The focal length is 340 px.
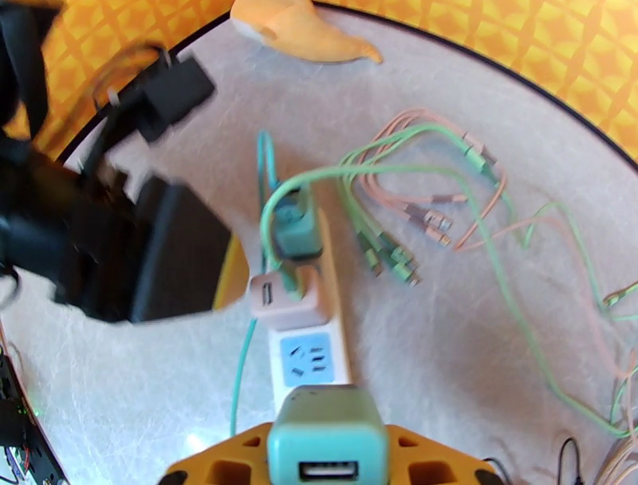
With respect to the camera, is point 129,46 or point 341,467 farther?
point 129,46

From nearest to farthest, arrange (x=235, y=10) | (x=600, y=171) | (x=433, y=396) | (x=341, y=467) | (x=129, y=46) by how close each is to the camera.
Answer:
(x=341, y=467)
(x=433, y=396)
(x=600, y=171)
(x=235, y=10)
(x=129, y=46)

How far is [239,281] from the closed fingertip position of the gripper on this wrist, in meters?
0.088

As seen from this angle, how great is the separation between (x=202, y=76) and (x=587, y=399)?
37.4 cm

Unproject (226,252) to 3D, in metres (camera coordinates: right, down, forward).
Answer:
(-0.044, -0.003, 0.140)

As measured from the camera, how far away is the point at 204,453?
68 mm

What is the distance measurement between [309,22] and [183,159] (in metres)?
0.221

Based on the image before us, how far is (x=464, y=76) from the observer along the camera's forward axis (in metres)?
0.344

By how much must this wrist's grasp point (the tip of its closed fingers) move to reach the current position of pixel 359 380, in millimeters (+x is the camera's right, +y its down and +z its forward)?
(20, 39, 144)

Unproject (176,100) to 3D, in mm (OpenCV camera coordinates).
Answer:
(-81, -84, 149)

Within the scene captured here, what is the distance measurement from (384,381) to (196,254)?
166 mm

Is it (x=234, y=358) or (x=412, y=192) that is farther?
(x=412, y=192)

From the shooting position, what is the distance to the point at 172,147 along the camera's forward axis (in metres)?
0.339

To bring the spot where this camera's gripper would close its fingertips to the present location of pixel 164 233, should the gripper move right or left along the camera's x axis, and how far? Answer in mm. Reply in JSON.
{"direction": "left", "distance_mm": 66}

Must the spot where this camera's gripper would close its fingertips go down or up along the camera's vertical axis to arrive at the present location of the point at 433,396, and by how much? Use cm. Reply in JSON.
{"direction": "down", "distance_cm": 5.1}

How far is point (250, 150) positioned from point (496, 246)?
0.252 metres

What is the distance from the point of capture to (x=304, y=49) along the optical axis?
13.45 inches

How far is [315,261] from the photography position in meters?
0.229

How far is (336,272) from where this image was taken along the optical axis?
0.873 ft

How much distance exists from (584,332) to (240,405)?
0.979 ft

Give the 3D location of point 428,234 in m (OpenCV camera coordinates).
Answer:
(0.082, -0.021, 0.270)

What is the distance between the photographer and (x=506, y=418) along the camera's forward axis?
0.209m

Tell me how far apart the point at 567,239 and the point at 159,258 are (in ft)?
1.060

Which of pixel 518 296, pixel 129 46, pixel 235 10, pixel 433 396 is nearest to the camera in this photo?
pixel 433 396

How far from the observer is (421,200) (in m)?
0.280

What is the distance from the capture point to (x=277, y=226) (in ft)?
0.658

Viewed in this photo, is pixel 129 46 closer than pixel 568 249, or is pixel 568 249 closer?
pixel 568 249
